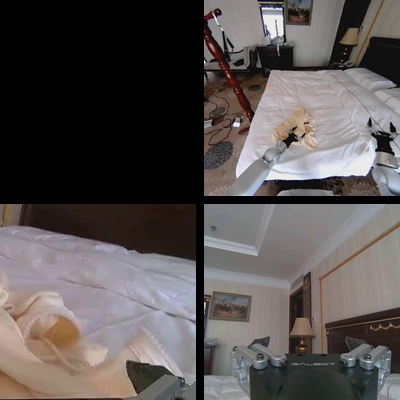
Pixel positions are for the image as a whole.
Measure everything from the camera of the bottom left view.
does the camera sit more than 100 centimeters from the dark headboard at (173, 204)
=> yes
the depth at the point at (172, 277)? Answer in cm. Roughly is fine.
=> 94 centimeters or so.
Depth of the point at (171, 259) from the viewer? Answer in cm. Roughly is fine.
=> It's about 158 centimeters away.
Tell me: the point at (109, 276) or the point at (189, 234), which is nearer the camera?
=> The point at (109, 276) is in front.
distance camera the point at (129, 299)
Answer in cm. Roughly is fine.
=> The depth is 78 centimeters.
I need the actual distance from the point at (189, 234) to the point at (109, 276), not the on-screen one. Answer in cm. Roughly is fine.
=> I get 107 centimeters.
